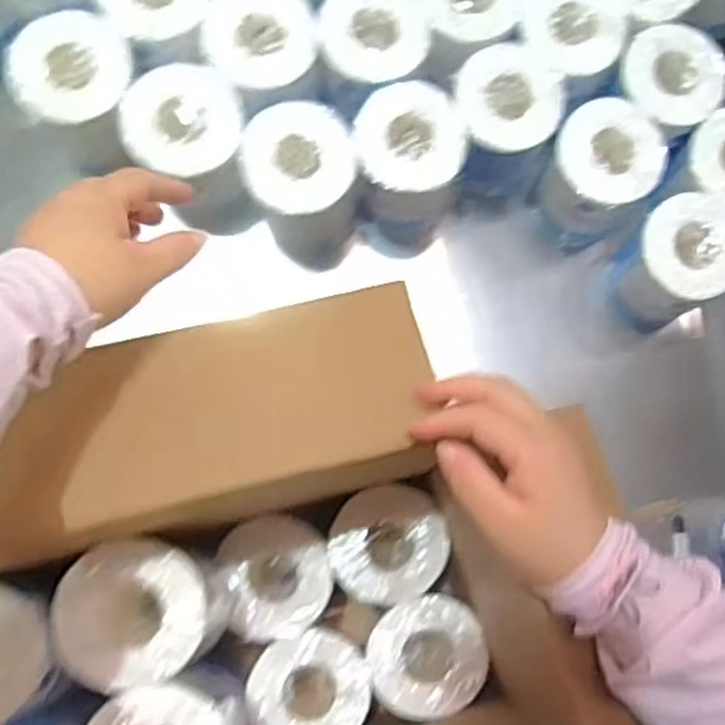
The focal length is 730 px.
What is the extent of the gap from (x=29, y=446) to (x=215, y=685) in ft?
0.877

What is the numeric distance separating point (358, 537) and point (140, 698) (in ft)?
0.687

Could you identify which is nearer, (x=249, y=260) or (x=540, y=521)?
(x=540, y=521)

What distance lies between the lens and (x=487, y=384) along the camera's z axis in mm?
394

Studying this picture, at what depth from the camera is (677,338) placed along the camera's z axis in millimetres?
792

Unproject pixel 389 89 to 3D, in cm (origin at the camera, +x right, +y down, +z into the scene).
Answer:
(2.7, -24.5, 70.3)

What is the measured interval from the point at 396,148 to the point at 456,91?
0.080 meters

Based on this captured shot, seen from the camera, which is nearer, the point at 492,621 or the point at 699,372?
the point at 492,621

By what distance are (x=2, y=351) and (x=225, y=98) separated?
432 mm

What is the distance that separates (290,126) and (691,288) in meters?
0.397

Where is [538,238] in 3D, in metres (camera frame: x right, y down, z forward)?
(0.200, -0.137, 0.833)

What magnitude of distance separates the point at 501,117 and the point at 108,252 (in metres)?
0.440

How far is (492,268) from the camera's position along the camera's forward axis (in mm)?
872

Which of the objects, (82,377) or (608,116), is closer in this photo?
(82,377)

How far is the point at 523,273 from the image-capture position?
858 millimetres

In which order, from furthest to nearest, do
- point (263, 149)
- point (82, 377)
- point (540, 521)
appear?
point (263, 149) > point (82, 377) > point (540, 521)

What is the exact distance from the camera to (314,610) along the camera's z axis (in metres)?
0.594

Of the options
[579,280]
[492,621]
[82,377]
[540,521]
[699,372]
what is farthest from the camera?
[699,372]

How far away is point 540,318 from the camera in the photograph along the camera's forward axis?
0.860 m

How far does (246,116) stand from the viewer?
2.302 feet

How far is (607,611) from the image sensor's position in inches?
13.56

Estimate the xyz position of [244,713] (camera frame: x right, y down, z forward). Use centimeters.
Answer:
(-9.6, 28.6, 57.3)

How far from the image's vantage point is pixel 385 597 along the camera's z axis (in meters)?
0.600
